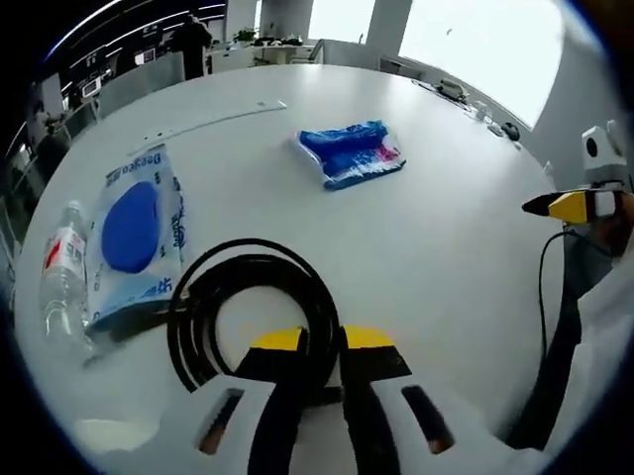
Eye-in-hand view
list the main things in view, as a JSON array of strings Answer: ["plastic bottle", "blue and white packet with a blue oval", "crumpled blue packet", "coil of black cable", "gripper with yellow-and-black fingertips", "second yellow-tipped gripper", "white table"]
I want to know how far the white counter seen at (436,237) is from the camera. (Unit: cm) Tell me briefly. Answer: The depth is 18.4 cm.
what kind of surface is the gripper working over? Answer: It's working over a smooth white tabletop in what looks like an office or lab.
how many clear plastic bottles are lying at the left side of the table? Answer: one
